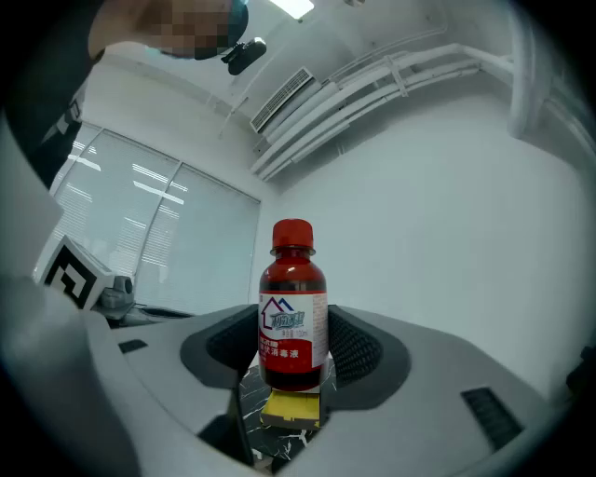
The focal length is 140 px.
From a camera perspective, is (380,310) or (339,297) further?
(339,297)

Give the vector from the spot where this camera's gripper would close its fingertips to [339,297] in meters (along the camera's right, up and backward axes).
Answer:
(0.350, -0.433, -0.955)

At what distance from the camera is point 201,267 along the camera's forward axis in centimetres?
122.3

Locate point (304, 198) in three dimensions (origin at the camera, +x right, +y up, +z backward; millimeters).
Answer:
(91, 503, -1789)

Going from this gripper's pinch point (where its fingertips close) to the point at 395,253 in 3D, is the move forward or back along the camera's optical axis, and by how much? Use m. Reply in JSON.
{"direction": "forward", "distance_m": 0.753}

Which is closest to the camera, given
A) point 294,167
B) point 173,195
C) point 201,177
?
point 173,195

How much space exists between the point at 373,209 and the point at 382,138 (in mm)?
829

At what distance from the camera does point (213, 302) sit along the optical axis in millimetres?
1207

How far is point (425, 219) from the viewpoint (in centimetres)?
75.8

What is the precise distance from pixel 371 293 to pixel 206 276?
147.0 centimetres

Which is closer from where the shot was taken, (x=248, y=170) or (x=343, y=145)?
(x=343, y=145)

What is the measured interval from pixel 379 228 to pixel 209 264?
1.592 metres

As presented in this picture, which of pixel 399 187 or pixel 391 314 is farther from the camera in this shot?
pixel 399 187

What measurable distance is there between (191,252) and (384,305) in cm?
169.6

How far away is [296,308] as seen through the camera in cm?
8.2

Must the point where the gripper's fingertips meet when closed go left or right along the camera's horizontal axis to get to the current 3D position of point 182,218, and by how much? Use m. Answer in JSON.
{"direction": "left", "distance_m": 1.159}

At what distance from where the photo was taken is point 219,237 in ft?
4.733

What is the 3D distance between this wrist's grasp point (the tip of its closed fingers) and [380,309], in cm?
101.1

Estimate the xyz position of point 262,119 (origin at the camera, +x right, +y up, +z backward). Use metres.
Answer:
(-0.418, 1.415, -1.372)

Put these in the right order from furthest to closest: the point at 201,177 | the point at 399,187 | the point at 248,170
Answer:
the point at 248,170
the point at 201,177
the point at 399,187

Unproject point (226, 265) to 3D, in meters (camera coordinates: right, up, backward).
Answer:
(-0.764, -0.299, -1.422)

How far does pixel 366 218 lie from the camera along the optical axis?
109.9 cm

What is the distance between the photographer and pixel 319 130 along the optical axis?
52.91 inches

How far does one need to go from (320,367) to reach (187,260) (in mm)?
1511

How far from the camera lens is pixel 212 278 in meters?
1.275

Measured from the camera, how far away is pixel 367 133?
1294mm

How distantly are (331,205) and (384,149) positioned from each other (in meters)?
0.775
